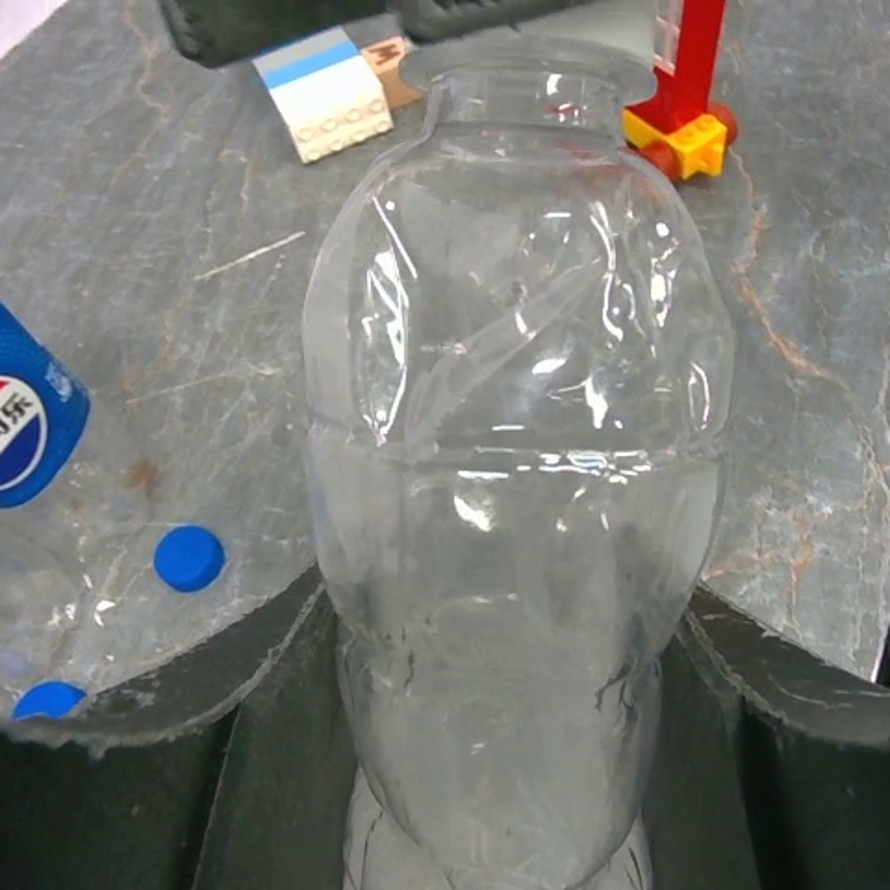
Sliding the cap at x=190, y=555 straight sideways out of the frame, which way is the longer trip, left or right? Right
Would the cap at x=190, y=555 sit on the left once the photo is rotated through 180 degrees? No
